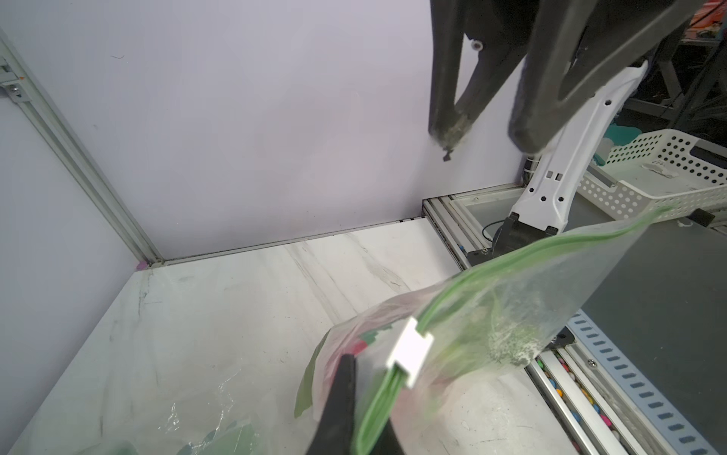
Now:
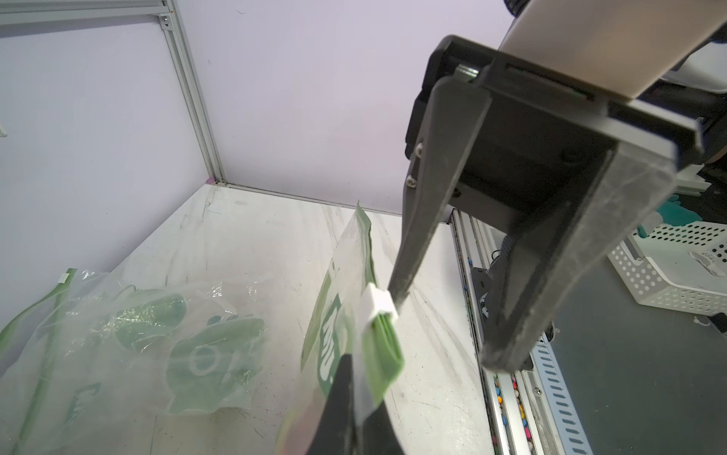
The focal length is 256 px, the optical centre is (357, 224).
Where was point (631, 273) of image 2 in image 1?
[610, 201]
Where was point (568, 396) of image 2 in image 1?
[622, 354]
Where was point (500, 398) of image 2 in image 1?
[559, 391]
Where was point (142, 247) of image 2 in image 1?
[57, 389]
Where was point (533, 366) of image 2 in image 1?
[574, 337]
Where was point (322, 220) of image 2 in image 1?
[289, 263]
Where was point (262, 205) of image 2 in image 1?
[214, 271]
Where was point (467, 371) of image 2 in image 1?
[513, 376]
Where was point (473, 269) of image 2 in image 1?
[467, 254]
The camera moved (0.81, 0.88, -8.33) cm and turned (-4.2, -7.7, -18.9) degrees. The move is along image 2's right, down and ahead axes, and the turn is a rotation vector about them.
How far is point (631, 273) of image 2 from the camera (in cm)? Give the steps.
In image 1: (610, 201)
Lens distortion: small
Without the rotation = (610, 201) rotated by (4.2, 7.7, 18.9) degrees = (683, 280)
Parallax in x = 683 - 631 = 52 px
Pixels from centre = 683 - 357 = 326 px
Depth = (focal length * move right - pixels from centre * move ahead) / parallax = (256 * 0.81 - 326 * (-8.33)) / 52 = (207.36 - (-2715.58)) / 52 = 2922.94 / 52 = 56.2 cm
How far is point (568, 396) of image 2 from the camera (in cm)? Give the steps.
In image 1: (622, 354)
Lens distortion: small, but non-square pixels can throw off triangulation
Depth by eye ≈ 41.5 cm
